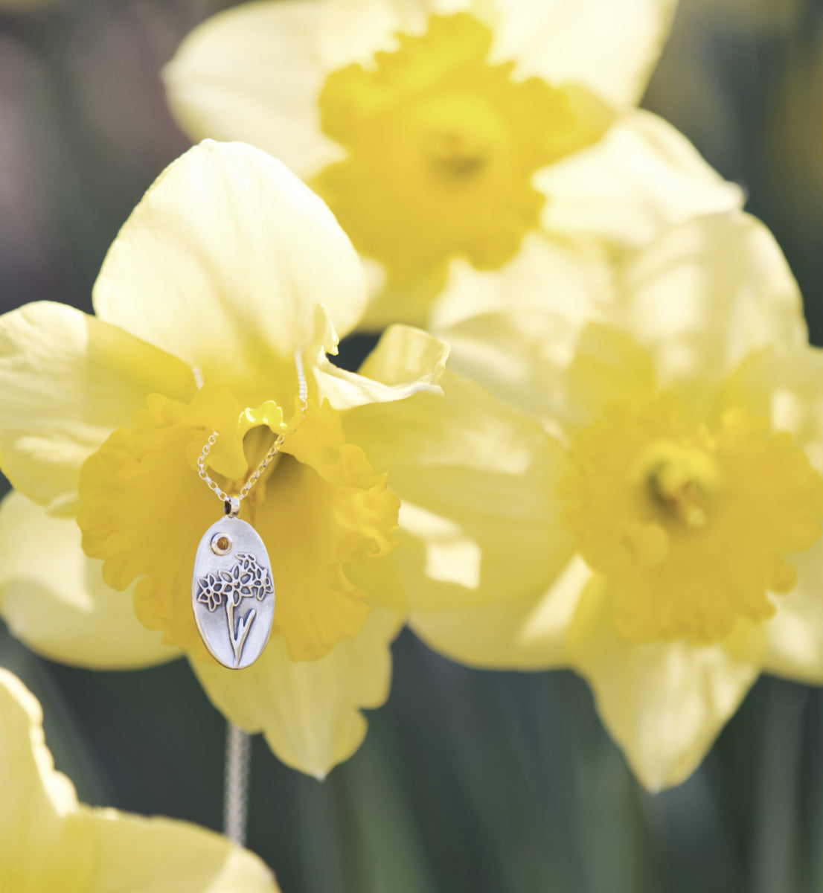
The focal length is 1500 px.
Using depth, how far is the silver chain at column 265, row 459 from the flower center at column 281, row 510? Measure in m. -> Roughly 0.019 m
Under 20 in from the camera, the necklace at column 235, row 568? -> Yep
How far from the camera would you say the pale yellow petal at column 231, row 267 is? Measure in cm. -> Roughly 22.4 cm
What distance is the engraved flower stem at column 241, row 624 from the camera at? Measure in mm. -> Roughly 218 mm
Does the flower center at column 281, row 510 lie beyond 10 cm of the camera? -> Yep
